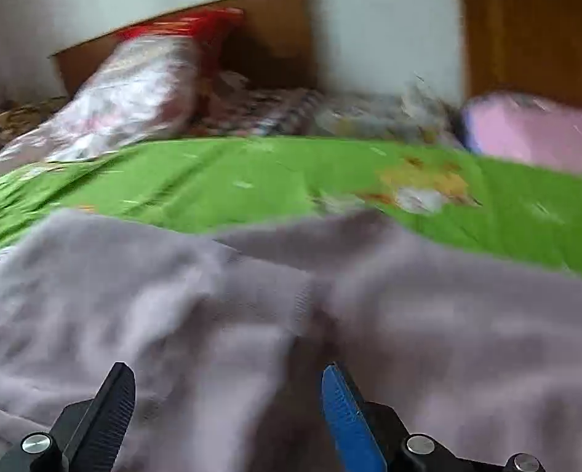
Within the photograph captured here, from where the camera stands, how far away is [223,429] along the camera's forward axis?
0.487 ft

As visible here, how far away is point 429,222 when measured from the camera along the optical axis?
0.34 meters

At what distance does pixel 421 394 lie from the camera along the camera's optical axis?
177mm

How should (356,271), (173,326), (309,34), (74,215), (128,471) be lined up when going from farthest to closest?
(309,34)
(74,215)
(356,271)
(173,326)
(128,471)

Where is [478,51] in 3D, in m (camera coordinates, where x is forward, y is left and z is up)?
(1.171, -0.715, 0.685)

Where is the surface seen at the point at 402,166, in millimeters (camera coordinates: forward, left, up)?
(443, -135, 84)

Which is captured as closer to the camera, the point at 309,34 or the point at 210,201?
the point at 210,201

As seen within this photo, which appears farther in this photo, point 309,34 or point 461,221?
point 309,34

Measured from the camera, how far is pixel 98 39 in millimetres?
1637

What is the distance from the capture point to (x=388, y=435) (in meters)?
0.08

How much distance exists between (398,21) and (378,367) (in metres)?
1.50

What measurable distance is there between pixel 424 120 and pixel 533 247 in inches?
39.95

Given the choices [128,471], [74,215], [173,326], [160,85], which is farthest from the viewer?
[160,85]

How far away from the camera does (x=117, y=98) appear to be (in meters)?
1.28

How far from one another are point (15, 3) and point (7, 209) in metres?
2.21

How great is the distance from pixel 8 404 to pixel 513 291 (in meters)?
0.32

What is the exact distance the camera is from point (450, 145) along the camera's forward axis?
3.604 feet

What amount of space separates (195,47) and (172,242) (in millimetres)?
1272

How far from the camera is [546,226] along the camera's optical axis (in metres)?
0.32

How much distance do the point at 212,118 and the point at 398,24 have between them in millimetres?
838

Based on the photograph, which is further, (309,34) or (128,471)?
(309,34)

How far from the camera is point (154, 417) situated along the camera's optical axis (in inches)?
6.15

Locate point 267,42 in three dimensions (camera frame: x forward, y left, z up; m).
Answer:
(1.490, 0.070, 0.831)
